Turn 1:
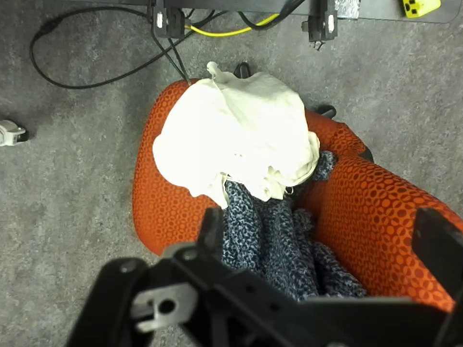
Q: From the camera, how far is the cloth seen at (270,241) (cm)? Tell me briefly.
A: 79cm.
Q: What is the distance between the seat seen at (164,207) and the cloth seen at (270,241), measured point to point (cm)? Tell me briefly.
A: About 30cm apart.
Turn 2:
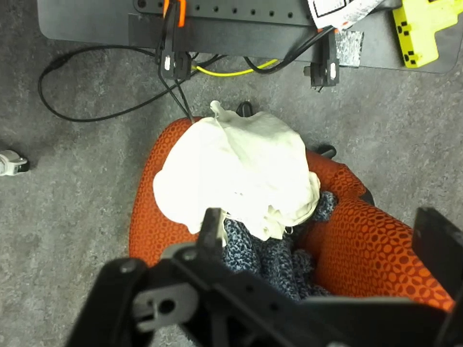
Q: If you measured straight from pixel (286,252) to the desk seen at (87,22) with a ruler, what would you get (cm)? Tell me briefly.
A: Around 56cm.
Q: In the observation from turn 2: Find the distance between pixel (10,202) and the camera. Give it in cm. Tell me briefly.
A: Roughly 149cm.
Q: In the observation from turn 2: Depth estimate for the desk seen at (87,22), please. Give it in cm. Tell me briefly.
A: It's 53cm away.
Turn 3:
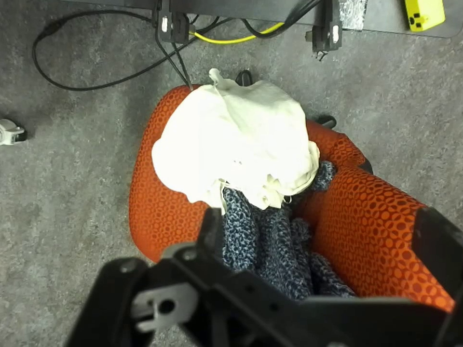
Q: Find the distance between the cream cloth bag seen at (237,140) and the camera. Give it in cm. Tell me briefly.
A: It's 74cm away.
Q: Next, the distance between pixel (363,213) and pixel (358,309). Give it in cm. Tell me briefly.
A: Approximately 49cm.
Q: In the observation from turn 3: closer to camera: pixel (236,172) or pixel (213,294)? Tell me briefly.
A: Pixel (213,294) is closer to the camera.
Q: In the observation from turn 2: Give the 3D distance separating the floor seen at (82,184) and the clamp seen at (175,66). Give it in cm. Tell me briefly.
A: Somewhere around 109cm.
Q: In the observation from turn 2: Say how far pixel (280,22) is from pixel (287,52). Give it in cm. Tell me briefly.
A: Around 4cm.
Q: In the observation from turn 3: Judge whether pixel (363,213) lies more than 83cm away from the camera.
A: No
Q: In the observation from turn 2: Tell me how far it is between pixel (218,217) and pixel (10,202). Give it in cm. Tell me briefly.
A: Best guess: 161cm.
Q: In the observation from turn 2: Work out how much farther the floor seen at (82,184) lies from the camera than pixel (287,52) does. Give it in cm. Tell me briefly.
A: 94cm.
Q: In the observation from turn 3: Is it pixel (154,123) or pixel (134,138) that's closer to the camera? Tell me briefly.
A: The closer one is pixel (154,123).
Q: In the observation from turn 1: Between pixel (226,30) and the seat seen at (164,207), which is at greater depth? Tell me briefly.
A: Pixel (226,30) is farther.
